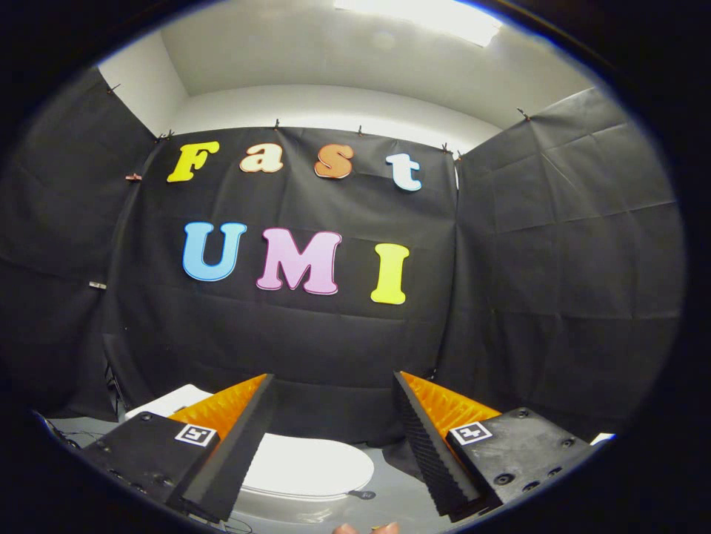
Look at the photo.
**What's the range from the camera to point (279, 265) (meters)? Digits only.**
1.019

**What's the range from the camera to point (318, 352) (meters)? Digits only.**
0.984

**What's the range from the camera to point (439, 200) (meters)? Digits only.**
1.184

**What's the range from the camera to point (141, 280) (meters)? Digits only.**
0.873

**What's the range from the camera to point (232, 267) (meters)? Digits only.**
0.983

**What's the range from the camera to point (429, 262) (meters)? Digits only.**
1.111

